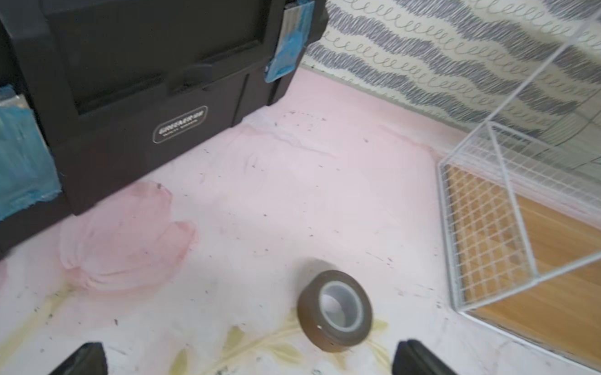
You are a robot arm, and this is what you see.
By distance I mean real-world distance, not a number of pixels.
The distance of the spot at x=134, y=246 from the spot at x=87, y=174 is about 70 millimetres.
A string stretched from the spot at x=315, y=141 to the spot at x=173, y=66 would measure 221 millimetres.
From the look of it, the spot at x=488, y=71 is 504 millimetres from the camera.
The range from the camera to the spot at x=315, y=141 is 398 millimetres.
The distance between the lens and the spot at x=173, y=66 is 207 millimetres.
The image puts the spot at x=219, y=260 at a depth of 264 millimetres.
